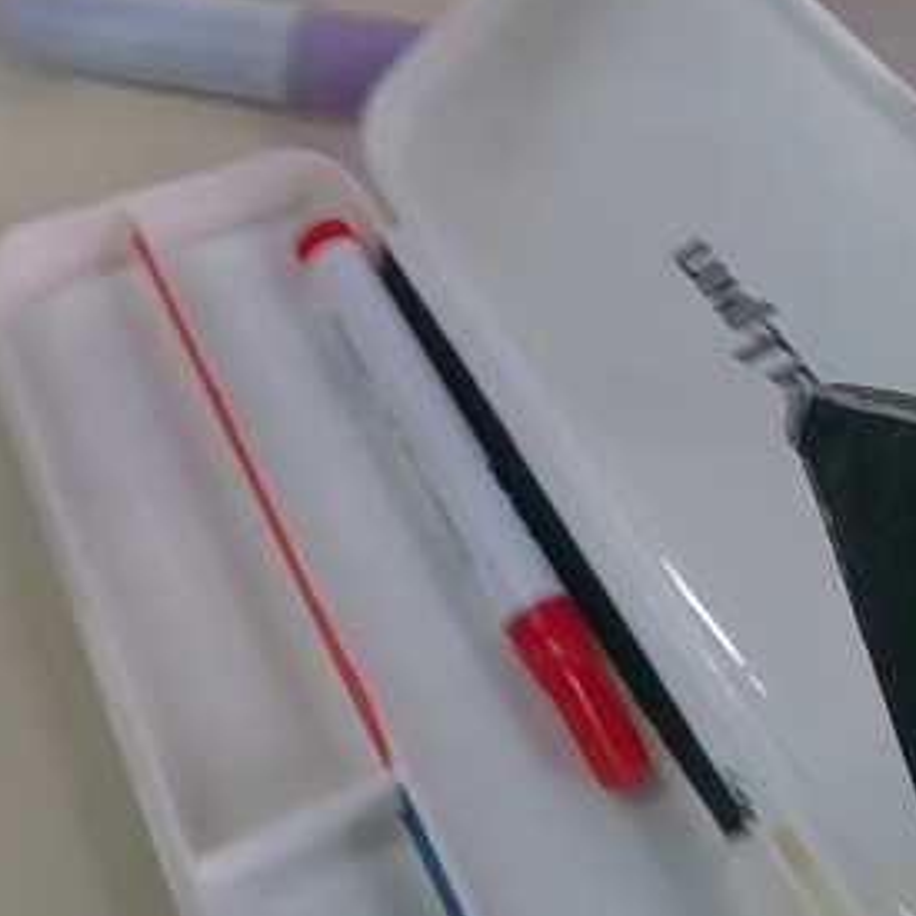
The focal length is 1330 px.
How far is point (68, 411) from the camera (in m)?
0.267
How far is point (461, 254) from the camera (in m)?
0.277
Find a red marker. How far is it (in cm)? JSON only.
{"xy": [541, 624], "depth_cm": 23.0}
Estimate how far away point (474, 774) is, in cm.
22.4
